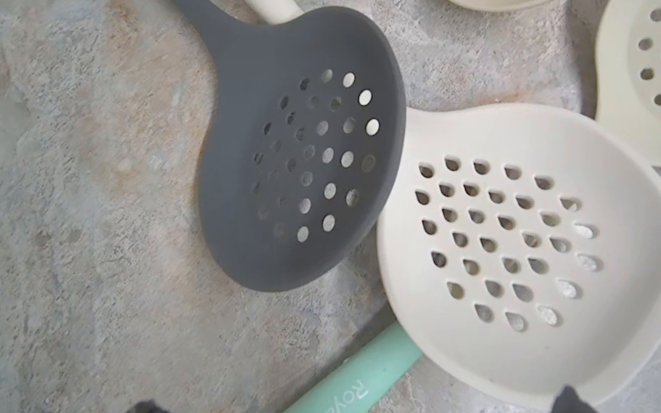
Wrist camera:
Question: closer to camera: the spot at pixel (8, 113) or the spot at pixel (522, 368)? Answer in a sentence.
Answer: Of the spot at pixel (522, 368) and the spot at pixel (8, 113), the one nearer the lens is the spot at pixel (522, 368).

Question: Measure how far the spot at pixel (522, 368) and the spot at pixel (559, 111) are from each other. Measure in inches. Answer in a sentence.
Answer: Taking depth into account, the spot at pixel (522, 368) and the spot at pixel (559, 111) are 3.7 inches apart.

Question: What is the depth value of the spot at pixel (544, 308)? Measure in inches. Answer in a sentence.
Answer: The camera depth at the spot at pixel (544, 308) is 7.3 inches.

Question: How far away from the viewer does the spot at pixel (411, 188) sit? Measure in inches. Answer in a sentence.
Answer: In this image, the depth of the spot at pixel (411, 188) is roughly 8.2 inches.

Question: How long would a straight line from the spot at pixel (411, 188) to the spot at pixel (153, 397) be? Measure in inches. Answer in a sentence.
Answer: From the spot at pixel (411, 188) to the spot at pixel (153, 397) it is 5.1 inches.

Question: In three-dimensional space, how far apart are the spot at pixel (8, 113) and the spot at pixel (54, 382)? Measure in inches. Answer in a sentence.
Answer: As the crow flies, the spot at pixel (8, 113) to the spot at pixel (54, 382) is 4.3 inches.

